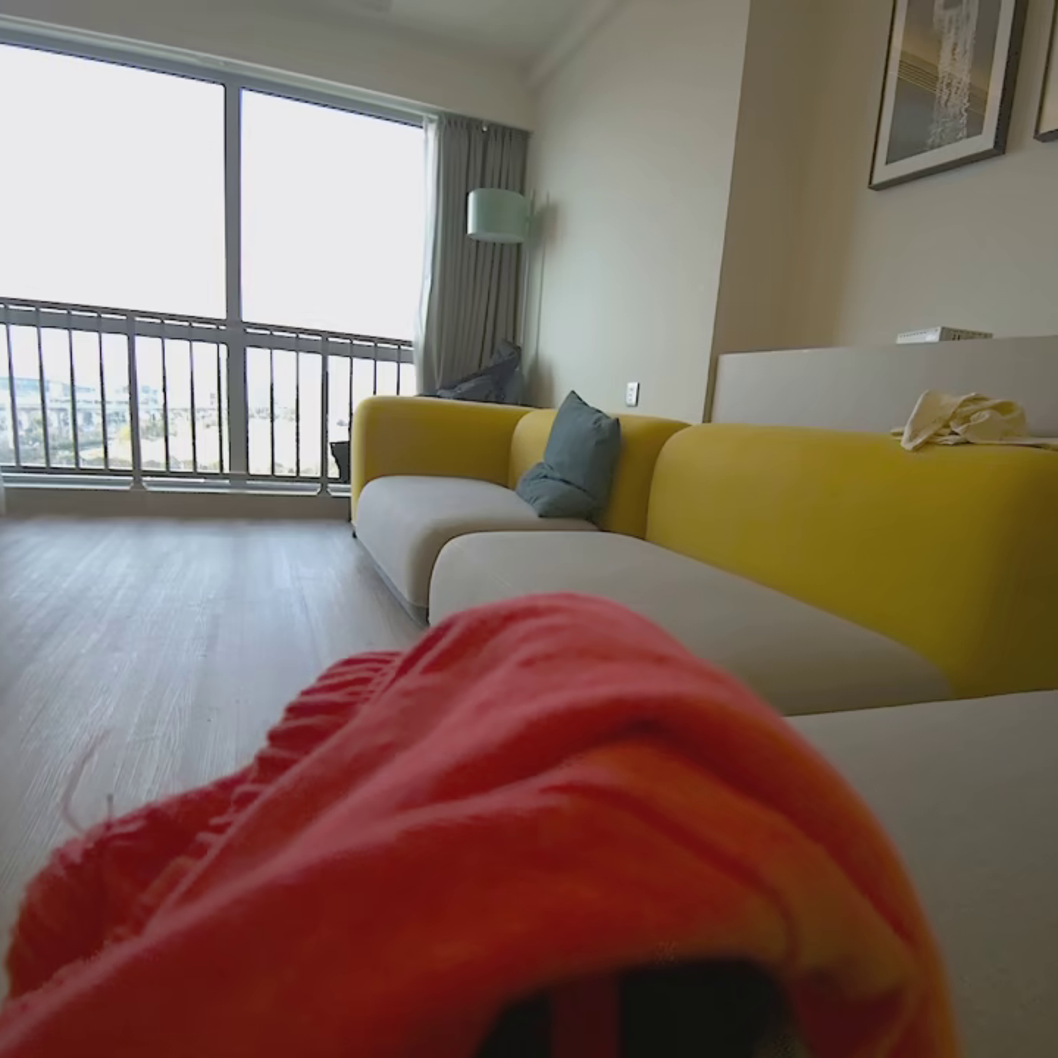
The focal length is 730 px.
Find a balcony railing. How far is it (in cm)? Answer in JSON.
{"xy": [135, 394], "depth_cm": 323.2}
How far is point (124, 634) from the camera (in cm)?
181.8
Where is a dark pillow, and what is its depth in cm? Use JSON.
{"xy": [566, 487], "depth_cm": 200.1}
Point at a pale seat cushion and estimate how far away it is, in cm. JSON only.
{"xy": [814, 663], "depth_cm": 97.5}
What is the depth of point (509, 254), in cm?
359.4
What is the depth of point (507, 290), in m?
3.624
